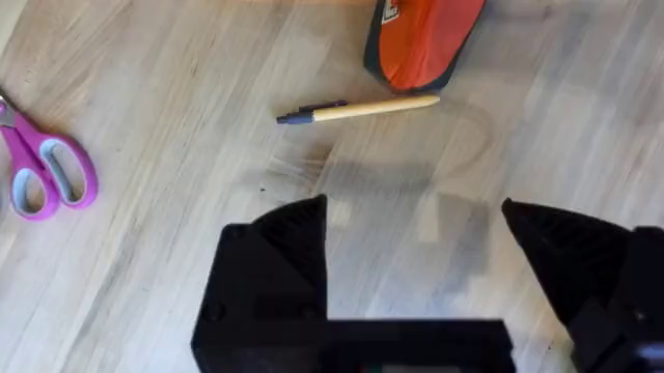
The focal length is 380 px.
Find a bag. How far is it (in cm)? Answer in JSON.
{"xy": [425, 41], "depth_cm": 27.2}
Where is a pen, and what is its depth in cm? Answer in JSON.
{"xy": [357, 109], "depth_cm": 33.6}
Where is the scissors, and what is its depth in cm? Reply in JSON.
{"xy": [47, 170], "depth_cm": 34.3}
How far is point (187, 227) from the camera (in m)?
0.34
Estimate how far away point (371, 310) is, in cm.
33.6
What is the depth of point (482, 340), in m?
0.09
